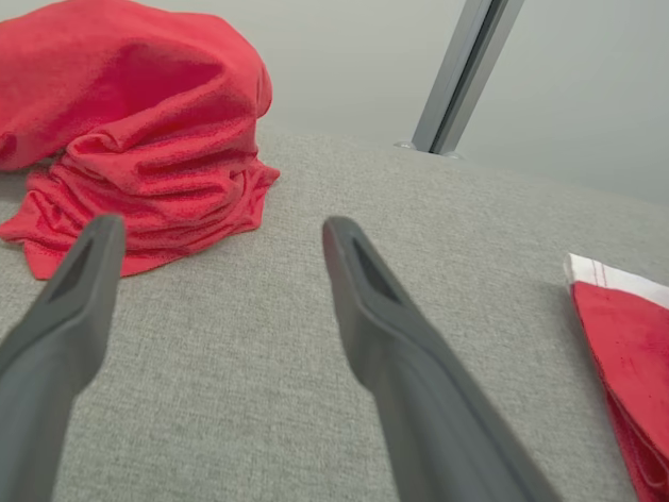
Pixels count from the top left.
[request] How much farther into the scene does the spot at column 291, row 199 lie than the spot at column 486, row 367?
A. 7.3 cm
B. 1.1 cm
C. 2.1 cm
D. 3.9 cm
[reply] A
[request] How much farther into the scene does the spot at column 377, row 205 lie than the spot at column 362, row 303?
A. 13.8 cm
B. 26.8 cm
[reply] B
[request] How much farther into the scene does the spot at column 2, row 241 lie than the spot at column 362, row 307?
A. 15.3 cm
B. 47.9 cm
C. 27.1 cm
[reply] A
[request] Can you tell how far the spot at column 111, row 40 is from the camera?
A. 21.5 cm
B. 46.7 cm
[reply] A
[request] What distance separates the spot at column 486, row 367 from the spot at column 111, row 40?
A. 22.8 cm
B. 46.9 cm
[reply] A
